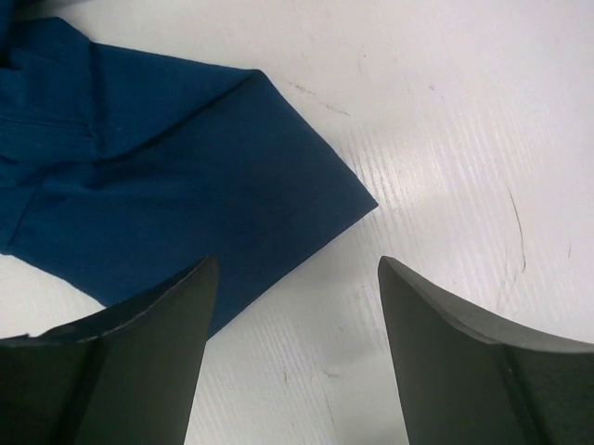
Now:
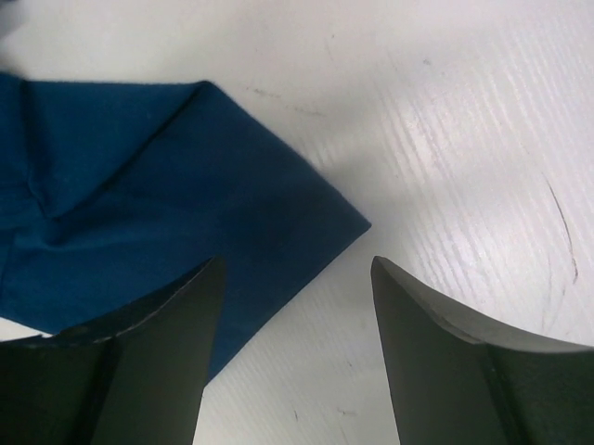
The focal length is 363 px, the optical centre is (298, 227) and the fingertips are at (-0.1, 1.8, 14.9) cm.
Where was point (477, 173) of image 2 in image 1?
[459, 177]
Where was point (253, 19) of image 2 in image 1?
[304, 31]
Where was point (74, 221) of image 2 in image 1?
[113, 169]
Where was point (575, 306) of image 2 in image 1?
[522, 290]
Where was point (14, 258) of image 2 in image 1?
[38, 199]
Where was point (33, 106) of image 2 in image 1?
[98, 64]
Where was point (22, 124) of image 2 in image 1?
[91, 75]
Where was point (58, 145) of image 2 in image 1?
[117, 99]
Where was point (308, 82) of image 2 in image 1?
[340, 87]
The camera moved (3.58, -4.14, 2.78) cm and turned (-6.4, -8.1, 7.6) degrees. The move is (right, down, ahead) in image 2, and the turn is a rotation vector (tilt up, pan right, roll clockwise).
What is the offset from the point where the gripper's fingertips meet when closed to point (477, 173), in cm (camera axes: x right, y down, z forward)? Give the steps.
In image 1: (459, 177)
Lens distortion: small
Without the rotation = (459, 177) rotated by (6.4, 8.1, -7.6) degrees = (518, 102)
Parallax in y = 102 - 173 = -71 px
Pixels from centre = 102 - 227 = -125 px
Depth = (focal length · move down - pixels from centre · move ahead) / parallax = (363 · (-4.14) - (-125) · 2.78) / (-71) = (-1502.82 - (-347.5)) / (-71) = -1155.32 / (-71) = 16.3 cm
Right of the camera = (x - centre x) · depth / focal length = (477 - 298) · 16.3 / 363 = 8.0 cm
Down from the camera = (y - centre y) · depth / focal length = (173 - 227) · 16.3 / 363 = -2.4 cm
Offset = (right, down, depth) - fingertips = (8.0, -2.4, 16.3) - (-0.1, 1.8, 14.9) = (8.1, -4.2, 1.4) cm
Between the fingers? no
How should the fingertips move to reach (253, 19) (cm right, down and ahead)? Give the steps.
In image 1: (304, 31)
Lens distortion: small
Without the rotation = (304, 31) rotated by (6.4, 8.1, -7.6) degrees = (327, -29)
Parallax in x = 327 - 253 = 74 px
Pixels from centre = 327 - 298 = 29 px
Depth = (focal length · move right - pixels from centre · move ahead) / parallax = (363 · 3.58 - 29 · 2.78) / 74 = (1299.54 - 80.62) / 74 = 1218.92 / 74 = 16.5 cm
Right of the camera = (x - centre x) · depth / focal length = (253 - 298) · 16.5 / 363 = -2.0 cm
Down from the camera = (y - centre y) · depth / focal length = (19 - 227) · 16.5 / 363 = -9.5 cm
Offset = (right, down, depth) - fingertips = (-2.0, -9.5, 16.5) - (-0.1, 1.8, 14.9) = (-1.9, -11.3, 1.6) cm
Between the fingers? no
